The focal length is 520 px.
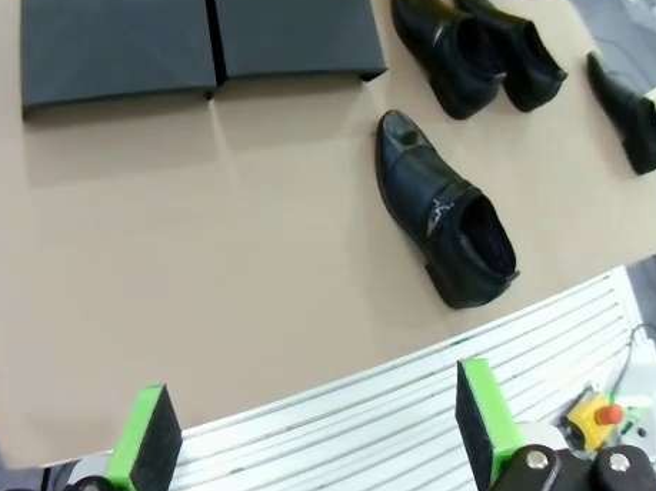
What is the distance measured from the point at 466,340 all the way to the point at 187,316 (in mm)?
467

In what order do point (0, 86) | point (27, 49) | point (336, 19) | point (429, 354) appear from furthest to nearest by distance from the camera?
1. point (429, 354)
2. point (336, 19)
3. point (0, 86)
4. point (27, 49)

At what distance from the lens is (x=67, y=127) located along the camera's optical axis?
1.720 ft

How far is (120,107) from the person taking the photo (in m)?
0.56

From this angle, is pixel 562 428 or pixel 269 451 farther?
pixel 562 428

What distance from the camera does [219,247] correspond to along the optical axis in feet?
1.81

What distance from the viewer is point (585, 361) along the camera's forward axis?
880 millimetres

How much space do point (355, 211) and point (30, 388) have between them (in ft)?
1.37

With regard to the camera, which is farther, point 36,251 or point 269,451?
point 269,451

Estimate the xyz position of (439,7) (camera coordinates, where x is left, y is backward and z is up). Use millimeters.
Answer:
(-172, -724, 362)

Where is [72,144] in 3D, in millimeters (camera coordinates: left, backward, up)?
(283, -521, 112)

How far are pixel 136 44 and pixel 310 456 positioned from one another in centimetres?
55.1

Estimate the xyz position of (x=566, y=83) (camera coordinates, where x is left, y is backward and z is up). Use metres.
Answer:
(-0.463, -0.898, 0.310)

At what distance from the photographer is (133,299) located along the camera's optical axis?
0.50 m

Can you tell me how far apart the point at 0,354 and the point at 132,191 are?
0.733ft

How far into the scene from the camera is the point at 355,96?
685mm

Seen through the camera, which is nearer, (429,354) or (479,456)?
(479,456)

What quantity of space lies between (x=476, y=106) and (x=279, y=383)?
0.47 m

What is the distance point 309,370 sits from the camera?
21.59 inches

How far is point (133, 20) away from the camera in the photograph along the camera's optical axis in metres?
0.50

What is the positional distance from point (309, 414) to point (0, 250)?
0.44 meters

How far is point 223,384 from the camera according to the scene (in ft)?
1.67

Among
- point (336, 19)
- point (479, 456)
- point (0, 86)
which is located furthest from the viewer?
point (336, 19)
